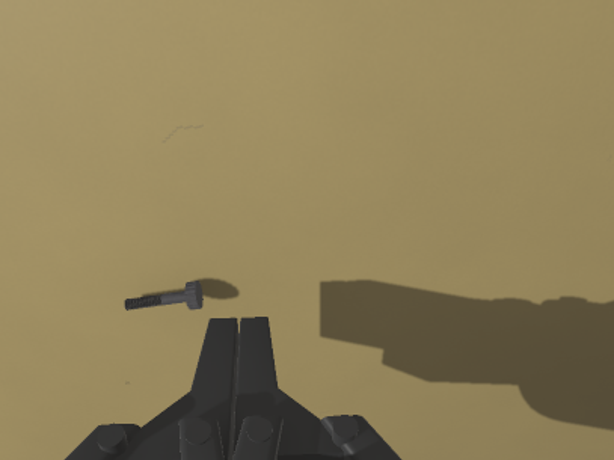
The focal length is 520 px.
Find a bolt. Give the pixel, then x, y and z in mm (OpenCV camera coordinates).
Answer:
(171,297), at (-34, 17, 130)

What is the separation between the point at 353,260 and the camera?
0.132 m

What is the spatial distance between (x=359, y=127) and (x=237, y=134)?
0.025 metres

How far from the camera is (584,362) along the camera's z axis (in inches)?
6.56

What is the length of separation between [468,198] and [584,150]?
1.03 inches

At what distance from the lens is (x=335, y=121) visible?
0.349ft

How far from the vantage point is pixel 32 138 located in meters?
0.105

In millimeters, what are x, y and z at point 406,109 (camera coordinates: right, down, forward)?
(20, -24, 106)

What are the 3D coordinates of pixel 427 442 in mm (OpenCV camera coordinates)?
(46, 80, 195)

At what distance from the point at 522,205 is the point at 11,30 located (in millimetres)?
112

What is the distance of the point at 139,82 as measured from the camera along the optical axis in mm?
99

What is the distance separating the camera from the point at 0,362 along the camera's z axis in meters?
0.150

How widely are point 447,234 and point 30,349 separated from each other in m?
0.119

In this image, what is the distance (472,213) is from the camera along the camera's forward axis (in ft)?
0.407

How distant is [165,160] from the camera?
4.33 inches
